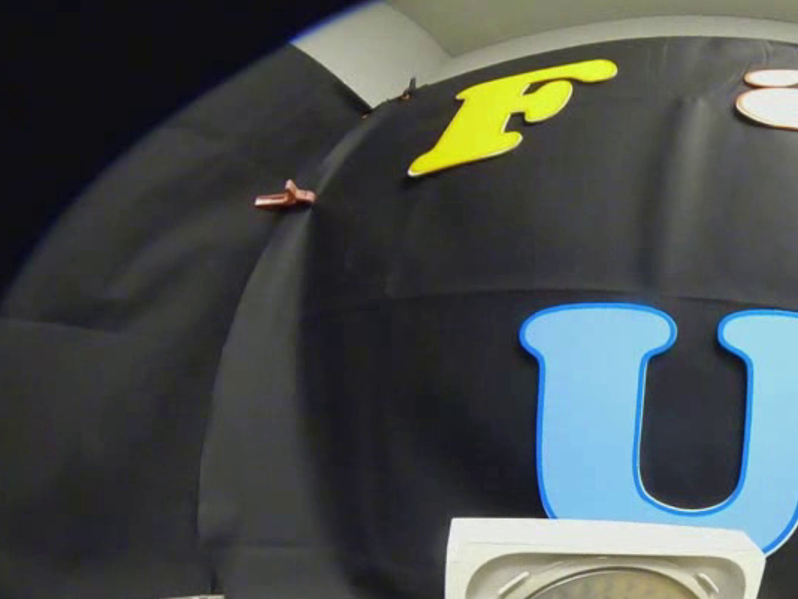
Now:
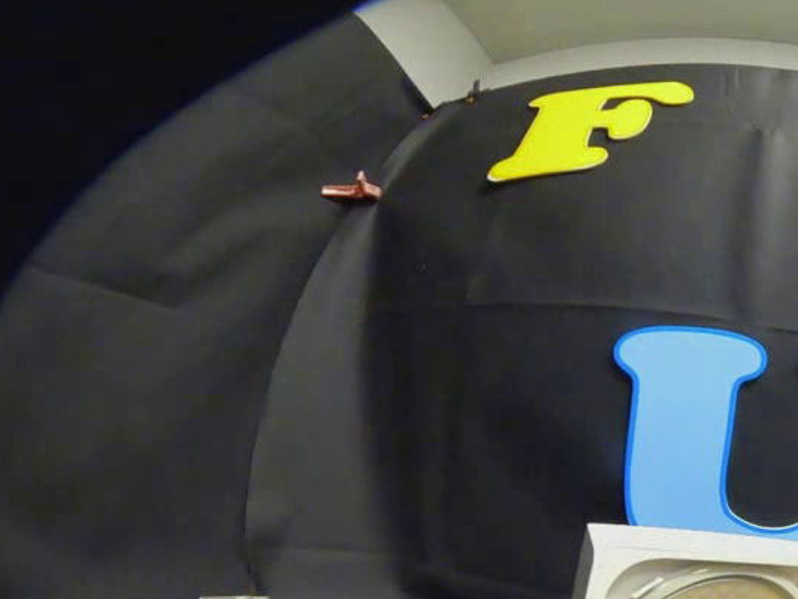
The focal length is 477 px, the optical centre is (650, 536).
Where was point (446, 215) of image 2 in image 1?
[369, 214]
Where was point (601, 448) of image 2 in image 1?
[513, 434]
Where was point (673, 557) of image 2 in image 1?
[536, 551]
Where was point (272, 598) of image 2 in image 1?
[227, 596]
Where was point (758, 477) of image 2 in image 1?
[674, 456]
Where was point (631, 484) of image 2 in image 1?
[544, 470]
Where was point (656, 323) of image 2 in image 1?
[563, 302]
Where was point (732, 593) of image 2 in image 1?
[617, 586]
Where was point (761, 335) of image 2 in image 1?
[672, 305]
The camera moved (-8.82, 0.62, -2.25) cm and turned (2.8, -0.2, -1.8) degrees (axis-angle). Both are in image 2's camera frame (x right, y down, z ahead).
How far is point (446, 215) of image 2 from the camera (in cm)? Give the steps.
In image 1: (369, 214)
Lens distortion: too large to triangulate
Estimated depth ≈ 47.9 cm
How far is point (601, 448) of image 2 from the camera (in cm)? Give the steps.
In image 1: (513, 434)
Lens distortion: too large to triangulate
Estimated depth ≈ 52.0 cm
